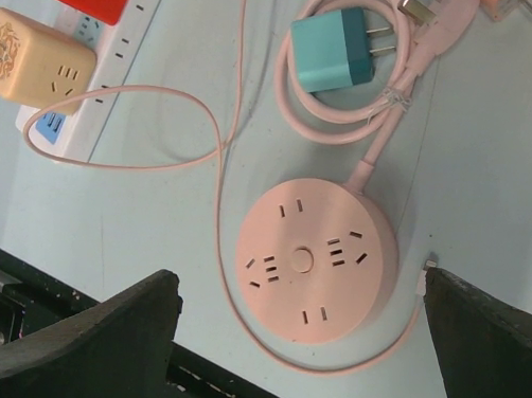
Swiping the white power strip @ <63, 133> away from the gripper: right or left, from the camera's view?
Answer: left
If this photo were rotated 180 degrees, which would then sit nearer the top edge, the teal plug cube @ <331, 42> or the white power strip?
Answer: the white power strip
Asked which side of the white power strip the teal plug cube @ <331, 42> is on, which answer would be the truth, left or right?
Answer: right
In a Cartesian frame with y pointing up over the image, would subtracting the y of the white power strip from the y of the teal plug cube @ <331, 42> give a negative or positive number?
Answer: positive
